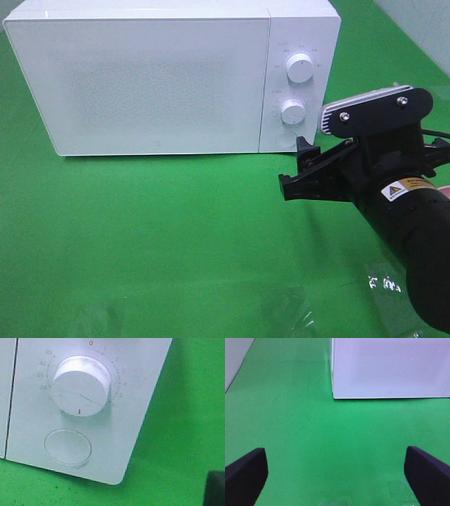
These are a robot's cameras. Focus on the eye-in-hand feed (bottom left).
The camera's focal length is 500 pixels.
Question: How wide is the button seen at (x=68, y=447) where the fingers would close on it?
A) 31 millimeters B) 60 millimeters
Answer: A

